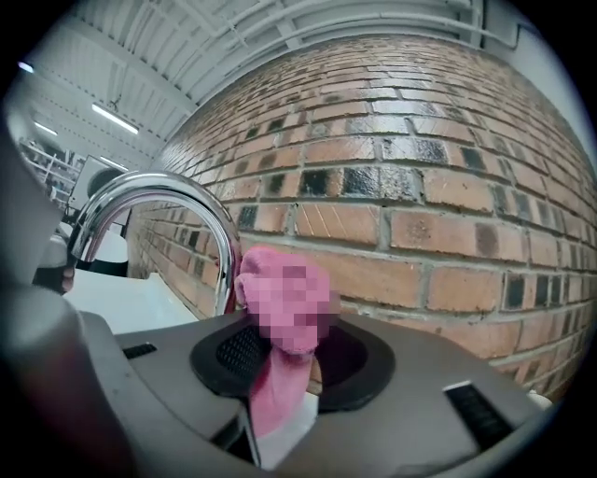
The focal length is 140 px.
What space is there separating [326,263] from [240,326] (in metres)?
0.12

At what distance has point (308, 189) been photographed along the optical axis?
0.20 m

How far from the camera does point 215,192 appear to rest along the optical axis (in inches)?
12.53

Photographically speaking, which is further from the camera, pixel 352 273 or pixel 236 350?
pixel 352 273

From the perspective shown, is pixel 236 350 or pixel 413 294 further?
pixel 413 294

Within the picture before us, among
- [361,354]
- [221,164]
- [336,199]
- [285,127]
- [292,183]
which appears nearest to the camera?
[361,354]

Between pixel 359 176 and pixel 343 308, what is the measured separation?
6.75 inches

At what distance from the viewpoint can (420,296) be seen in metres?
0.12

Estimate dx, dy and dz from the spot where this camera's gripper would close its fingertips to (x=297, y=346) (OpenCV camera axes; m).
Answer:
(0.009, 0.016, -0.031)

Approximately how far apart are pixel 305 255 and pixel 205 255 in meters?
0.23

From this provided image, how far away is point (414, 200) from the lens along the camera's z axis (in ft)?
0.46

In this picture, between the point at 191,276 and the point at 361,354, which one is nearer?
the point at 361,354

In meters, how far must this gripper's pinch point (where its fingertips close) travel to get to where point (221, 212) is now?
0.10

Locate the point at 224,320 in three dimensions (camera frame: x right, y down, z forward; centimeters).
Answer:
(-4.2, 5.0, 7.3)

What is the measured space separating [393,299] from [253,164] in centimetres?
33.3

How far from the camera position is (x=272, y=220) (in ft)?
0.72

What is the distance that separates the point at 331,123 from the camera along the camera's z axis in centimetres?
21.8

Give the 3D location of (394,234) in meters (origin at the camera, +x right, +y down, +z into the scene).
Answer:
(0.116, -0.003, 0.143)

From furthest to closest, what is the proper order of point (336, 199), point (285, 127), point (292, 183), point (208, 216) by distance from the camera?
point (285, 127) → point (292, 183) → point (336, 199) → point (208, 216)

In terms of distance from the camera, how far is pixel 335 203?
0.18 meters

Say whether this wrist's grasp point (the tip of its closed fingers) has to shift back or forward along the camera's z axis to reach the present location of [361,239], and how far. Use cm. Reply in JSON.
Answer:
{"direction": "forward", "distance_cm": 5.2}

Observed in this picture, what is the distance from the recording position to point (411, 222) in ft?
0.45

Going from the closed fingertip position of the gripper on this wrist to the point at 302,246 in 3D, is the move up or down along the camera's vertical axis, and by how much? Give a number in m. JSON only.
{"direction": "up", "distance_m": 0.041}

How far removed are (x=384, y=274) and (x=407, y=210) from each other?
8.1 centimetres

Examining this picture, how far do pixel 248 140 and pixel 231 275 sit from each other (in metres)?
0.35

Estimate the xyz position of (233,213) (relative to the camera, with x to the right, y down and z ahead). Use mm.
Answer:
(-120, -48, 266)

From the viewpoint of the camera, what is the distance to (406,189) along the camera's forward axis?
0.476 feet
